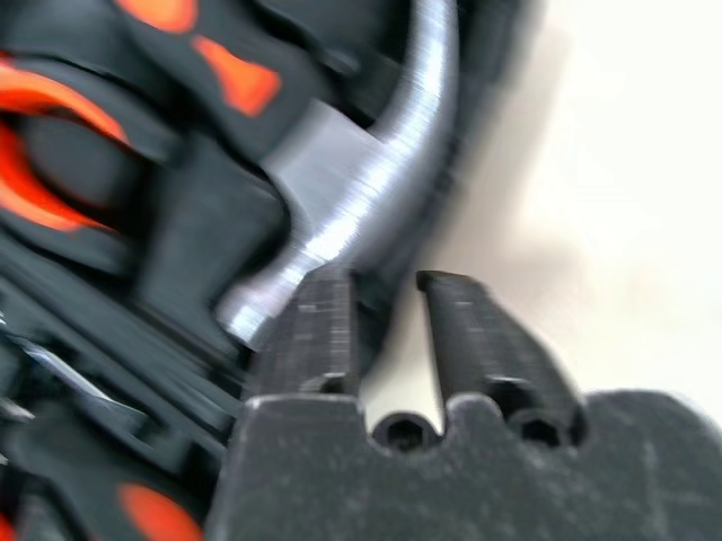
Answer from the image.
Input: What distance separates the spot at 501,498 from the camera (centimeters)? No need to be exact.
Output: 5 centimeters
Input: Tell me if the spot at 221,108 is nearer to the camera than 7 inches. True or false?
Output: True
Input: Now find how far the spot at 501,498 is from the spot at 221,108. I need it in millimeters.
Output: 103 millimeters
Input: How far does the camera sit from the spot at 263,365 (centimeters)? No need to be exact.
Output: 7 centimeters
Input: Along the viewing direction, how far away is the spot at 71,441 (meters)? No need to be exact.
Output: 0.13 meters
